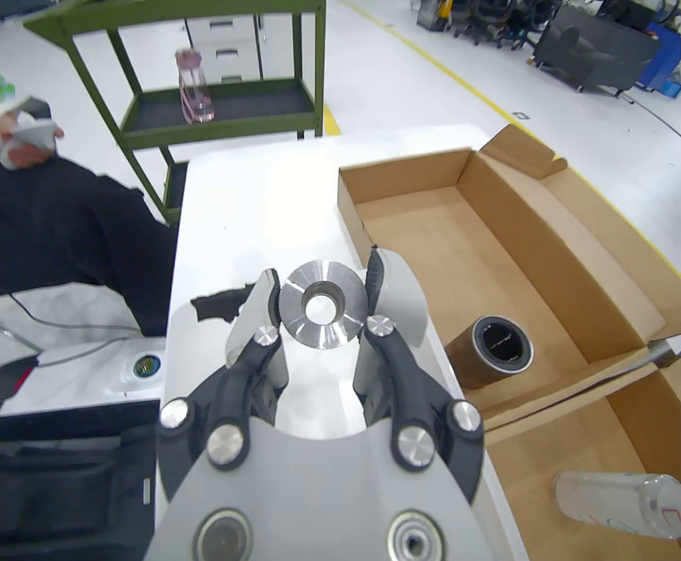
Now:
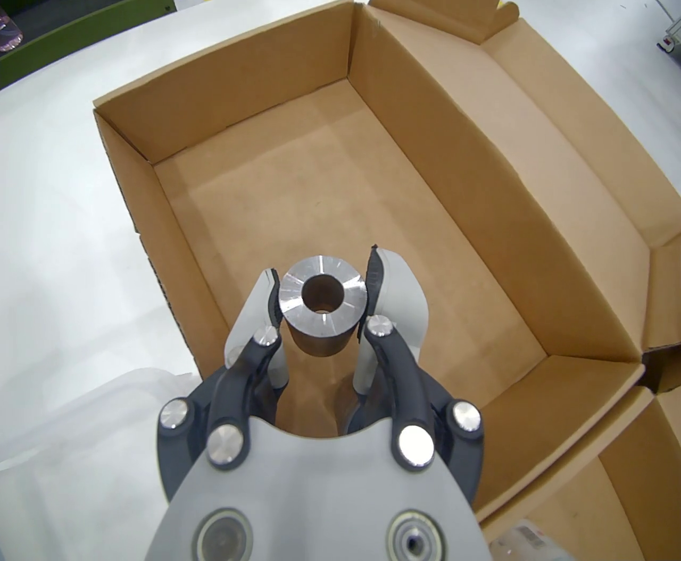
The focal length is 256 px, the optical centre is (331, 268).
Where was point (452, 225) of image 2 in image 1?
[521, 273]
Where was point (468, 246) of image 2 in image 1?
[532, 287]
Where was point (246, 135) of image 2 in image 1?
[395, 202]
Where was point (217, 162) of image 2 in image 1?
[378, 212]
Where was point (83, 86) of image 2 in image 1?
[297, 158]
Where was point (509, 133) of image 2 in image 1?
[559, 223]
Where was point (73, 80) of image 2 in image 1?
[291, 153]
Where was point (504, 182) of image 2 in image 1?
[556, 245]
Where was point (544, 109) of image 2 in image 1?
[583, 222]
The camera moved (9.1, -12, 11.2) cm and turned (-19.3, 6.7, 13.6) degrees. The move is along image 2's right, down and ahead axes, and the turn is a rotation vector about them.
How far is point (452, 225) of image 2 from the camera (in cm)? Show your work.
In image 1: (521, 273)
Lens distortion: too large to triangulate
Depth by eye ≈ 21.0 cm
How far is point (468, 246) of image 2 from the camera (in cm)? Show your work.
In image 1: (532, 287)
Lens distortion: too large to triangulate
Depth by eye ≈ 20.5 cm
